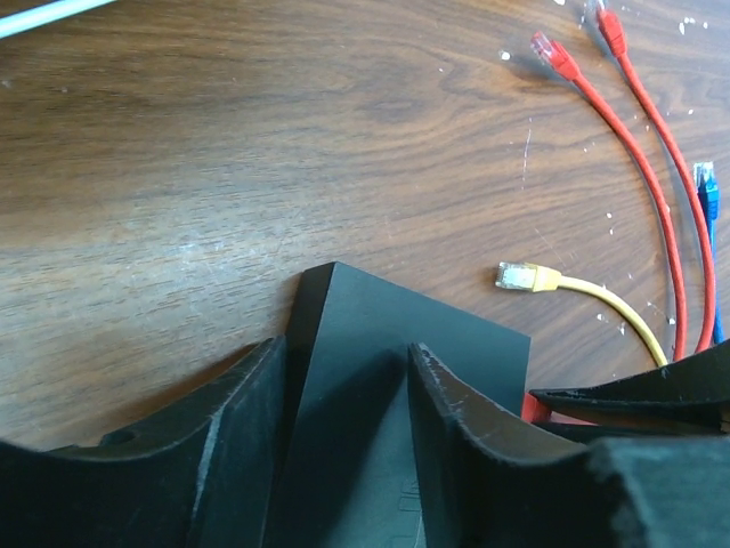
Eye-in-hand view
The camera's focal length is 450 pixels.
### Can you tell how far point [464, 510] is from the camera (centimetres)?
6.7 cm

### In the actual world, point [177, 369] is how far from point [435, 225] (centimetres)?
12.2 cm

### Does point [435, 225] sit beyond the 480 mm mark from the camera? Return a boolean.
false

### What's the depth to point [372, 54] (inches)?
7.6 in

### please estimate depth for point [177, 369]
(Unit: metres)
0.138 m

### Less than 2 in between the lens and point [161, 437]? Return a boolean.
false

